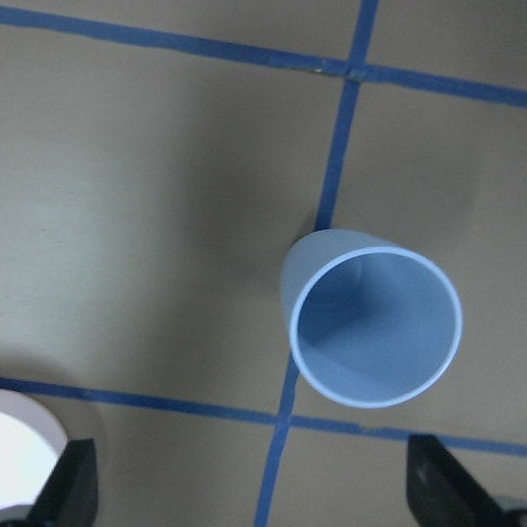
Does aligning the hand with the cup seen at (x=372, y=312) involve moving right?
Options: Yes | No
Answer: Yes
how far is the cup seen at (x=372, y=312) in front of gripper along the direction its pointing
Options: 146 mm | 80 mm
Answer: 146 mm
